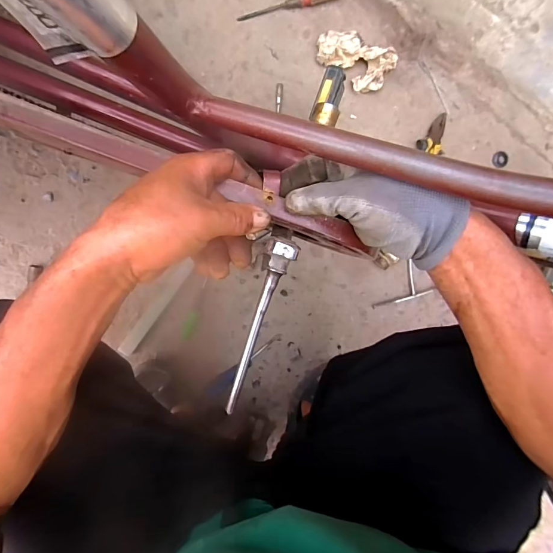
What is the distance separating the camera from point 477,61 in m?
0.686

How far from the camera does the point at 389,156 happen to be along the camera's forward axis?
228mm

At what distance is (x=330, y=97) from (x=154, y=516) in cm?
58.4

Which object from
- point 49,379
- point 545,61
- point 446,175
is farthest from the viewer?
point 545,61

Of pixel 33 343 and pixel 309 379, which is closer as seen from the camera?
pixel 33 343

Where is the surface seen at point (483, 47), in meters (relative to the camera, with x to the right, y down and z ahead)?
(0.414, -0.462, 0.678)

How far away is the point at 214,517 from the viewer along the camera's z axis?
378mm

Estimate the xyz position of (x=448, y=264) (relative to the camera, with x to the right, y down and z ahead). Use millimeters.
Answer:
(129, -10, 264)

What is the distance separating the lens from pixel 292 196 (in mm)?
278

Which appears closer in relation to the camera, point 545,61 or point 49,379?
point 49,379

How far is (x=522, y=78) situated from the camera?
69.6cm

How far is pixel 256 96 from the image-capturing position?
25.73 inches

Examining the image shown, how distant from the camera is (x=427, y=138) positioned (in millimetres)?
685

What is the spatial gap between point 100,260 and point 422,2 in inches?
31.49

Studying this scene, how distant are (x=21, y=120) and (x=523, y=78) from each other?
2.874 feet

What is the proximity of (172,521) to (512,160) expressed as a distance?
0.880 meters

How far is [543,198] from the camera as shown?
0.198 meters

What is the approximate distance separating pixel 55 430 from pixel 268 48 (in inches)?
27.33

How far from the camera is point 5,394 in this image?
0.757ft

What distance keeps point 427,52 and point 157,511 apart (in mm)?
875

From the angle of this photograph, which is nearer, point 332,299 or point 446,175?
point 446,175

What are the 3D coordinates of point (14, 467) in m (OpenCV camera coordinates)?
(-0.190, 0.137, 0.251)

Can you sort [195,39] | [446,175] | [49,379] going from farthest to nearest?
[195,39]
[49,379]
[446,175]
